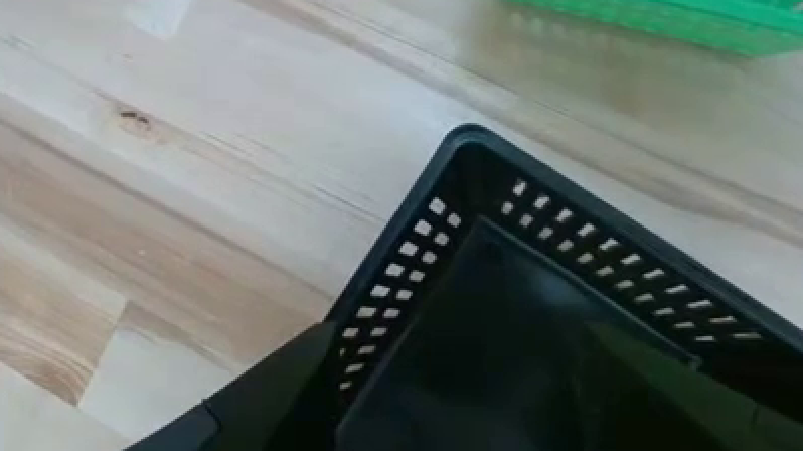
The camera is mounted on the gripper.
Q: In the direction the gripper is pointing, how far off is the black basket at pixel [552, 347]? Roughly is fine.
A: 0.09 m
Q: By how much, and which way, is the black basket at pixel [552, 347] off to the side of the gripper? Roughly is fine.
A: 0.04 m right
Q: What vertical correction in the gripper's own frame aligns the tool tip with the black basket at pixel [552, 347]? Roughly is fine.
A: 0.05 m down
